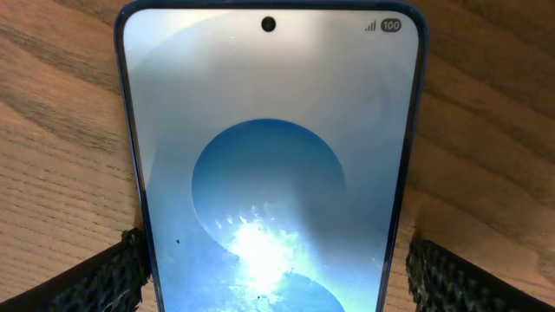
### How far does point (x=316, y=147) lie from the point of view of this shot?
Its depth is about 7.8 cm.

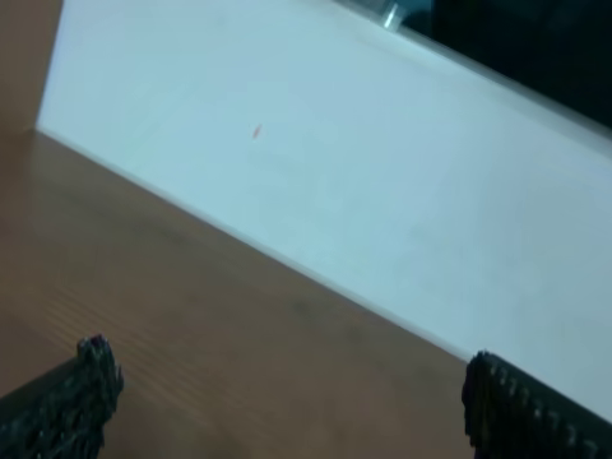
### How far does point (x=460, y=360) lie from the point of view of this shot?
Its depth is about 64.5 cm.

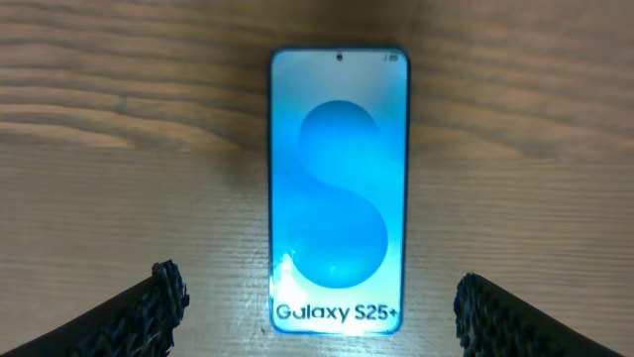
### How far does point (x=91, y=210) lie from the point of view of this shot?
Its depth is about 18.3 cm.

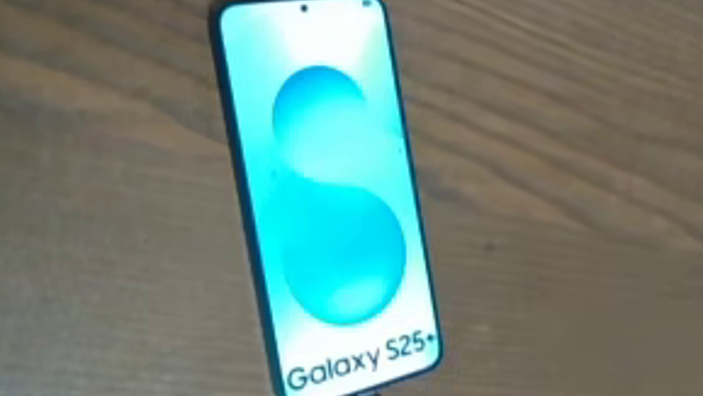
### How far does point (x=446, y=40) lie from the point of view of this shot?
Its depth is about 35.1 cm.

